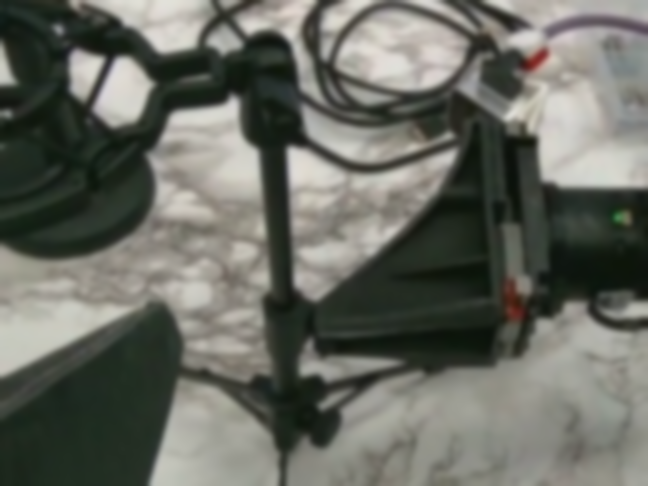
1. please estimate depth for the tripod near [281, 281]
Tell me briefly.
Close to 39.9 cm.
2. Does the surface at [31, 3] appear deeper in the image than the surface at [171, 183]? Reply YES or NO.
NO.
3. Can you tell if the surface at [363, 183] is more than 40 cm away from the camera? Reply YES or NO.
YES.
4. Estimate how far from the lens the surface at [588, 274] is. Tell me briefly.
Around 40.8 cm.
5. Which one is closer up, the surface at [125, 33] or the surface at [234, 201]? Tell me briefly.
The surface at [125, 33] is nearer the lens.
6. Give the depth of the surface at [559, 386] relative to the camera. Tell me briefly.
Maybe 56.8 cm.
